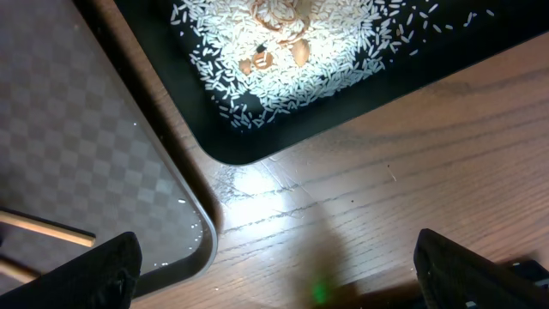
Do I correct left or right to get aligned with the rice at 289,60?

I'd say right.

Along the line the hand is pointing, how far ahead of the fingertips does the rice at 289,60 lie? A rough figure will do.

12 centimeters along the approach axis.

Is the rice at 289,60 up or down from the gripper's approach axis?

Move the gripper up.

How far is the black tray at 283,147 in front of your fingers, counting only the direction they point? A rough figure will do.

Estimated 9 centimeters.

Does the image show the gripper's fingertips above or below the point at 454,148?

The gripper's fingertips appear below the point at 454,148 in the image.

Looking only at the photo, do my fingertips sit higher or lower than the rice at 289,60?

In the photo, the fingertips appear lower than the rice at 289,60.

